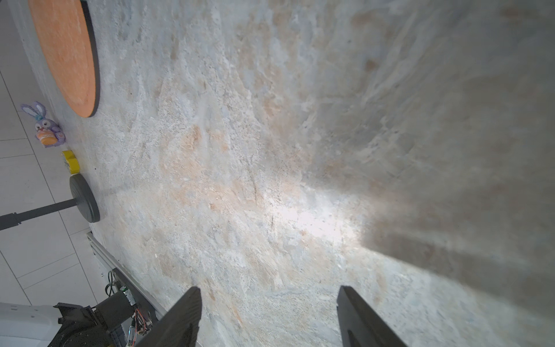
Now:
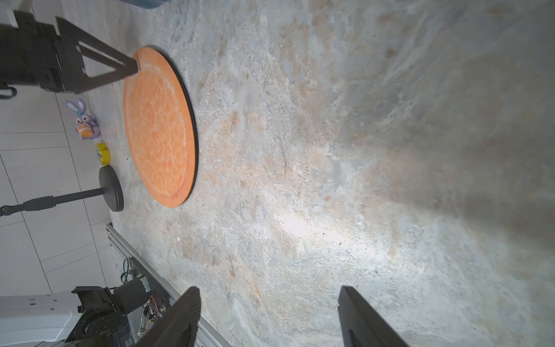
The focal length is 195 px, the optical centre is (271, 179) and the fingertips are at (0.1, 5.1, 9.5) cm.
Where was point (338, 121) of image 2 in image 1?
[311, 147]
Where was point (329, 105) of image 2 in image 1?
[299, 127]
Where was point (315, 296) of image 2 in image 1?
[297, 330]
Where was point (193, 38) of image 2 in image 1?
[141, 36]
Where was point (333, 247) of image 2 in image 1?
[313, 285]
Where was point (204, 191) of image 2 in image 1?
[175, 210]
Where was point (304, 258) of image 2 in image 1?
[283, 292]
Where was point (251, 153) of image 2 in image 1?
[217, 174]
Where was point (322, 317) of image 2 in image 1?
out of view
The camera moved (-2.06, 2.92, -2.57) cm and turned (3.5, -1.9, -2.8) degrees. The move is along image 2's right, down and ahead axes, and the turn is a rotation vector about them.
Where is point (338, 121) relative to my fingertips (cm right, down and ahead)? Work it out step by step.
Match in image 1: (311, 147)
Lens distortion: small
With the camera's turn undone = (311, 147) rotated by (-3.5, 1.9, 2.8) degrees = (319, 161)
Disparity in y = 161 - 121 = 40 px
Pixels from centre = 161 - 179 = -18 px
Depth = (focal length * move down - pixels from centre * move ahead) / disparity = (195 * 2.92 - (-18) * (-2.57)) / 40 = (569.4 - 46.26) / 40 = 523.14 / 40 = 13.1 cm
Right of the camera ≈ 4.6 cm
Down from the camera ≈ -3.6 cm
From the fingertips = (right, down, depth) - fingertips = (4.6, -3.6, 13.1) - (0.1, 5.1, 9.5) = (4.5, -8.7, 3.6) cm
Between the fingers? no
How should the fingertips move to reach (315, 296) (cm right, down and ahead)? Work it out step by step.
Match in image 1: (297, 330)
Lens distortion: small
With the camera's turn undone = (297, 330) rotated by (-3.5, 1.9, 2.8) degrees = (297, 352)
Disparity in y = 352 - 296 = 56 px
Pixels from centre = 352 - 179 = 173 px
Depth = (focal length * move down - pixels from centre * move ahead) / disparity = (195 * 2.92 - 173 * (-2.57)) / 56 = (569.4 - (-444.61)) / 56 = 1014.01 / 56 = 18.1 cm
Right of the camera ≈ 4.1 cm
Down from the camera ≈ 10.2 cm
From the fingertips = (right, down, depth) - fingertips = (4.1, 10.2, 18.1) - (0.1, 5.1, 9.5) = (4.0, 5.1, 8.6) cm
Between the fingers? no
